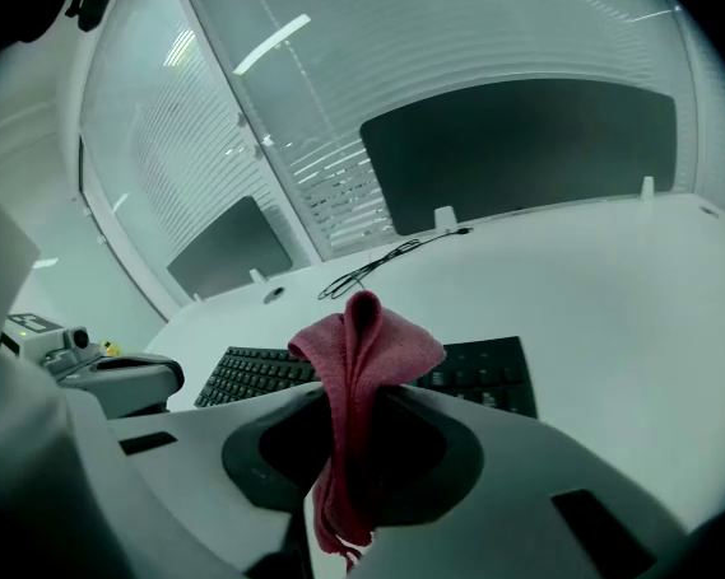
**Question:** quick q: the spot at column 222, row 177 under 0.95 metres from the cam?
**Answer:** Yep.

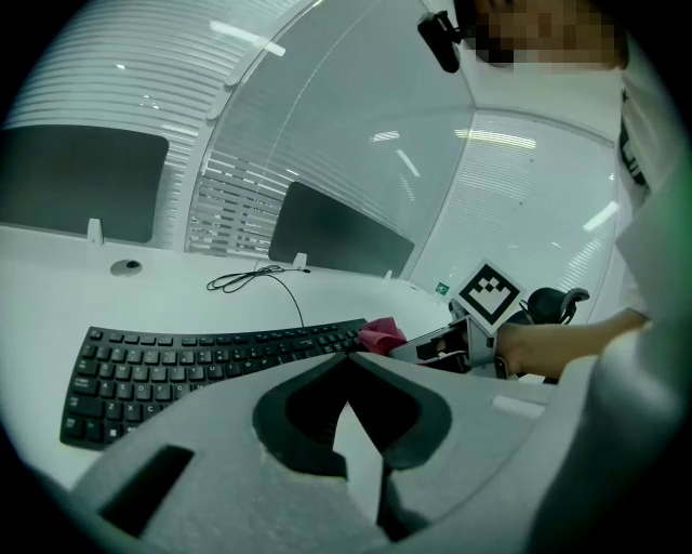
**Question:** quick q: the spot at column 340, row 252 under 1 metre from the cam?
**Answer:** Yep.

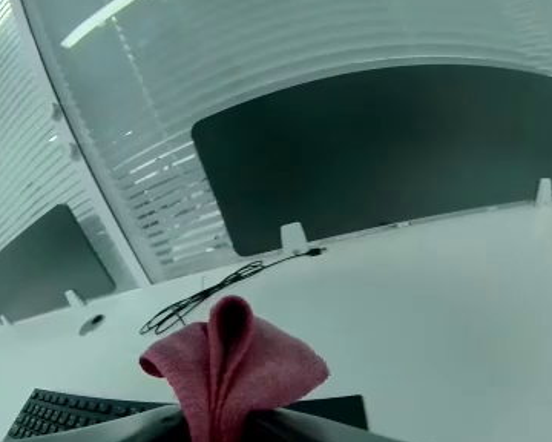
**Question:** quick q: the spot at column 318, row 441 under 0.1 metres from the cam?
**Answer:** Yep.

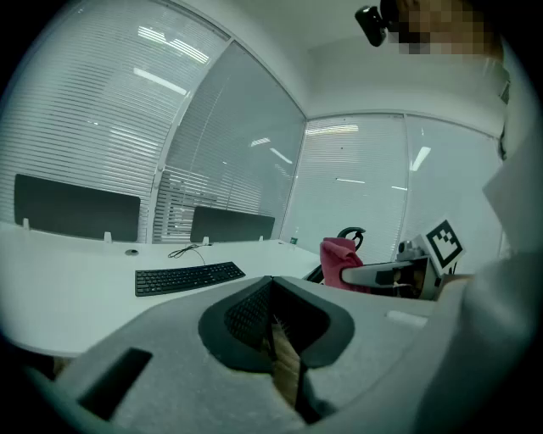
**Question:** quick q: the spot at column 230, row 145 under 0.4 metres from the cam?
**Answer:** Nope.

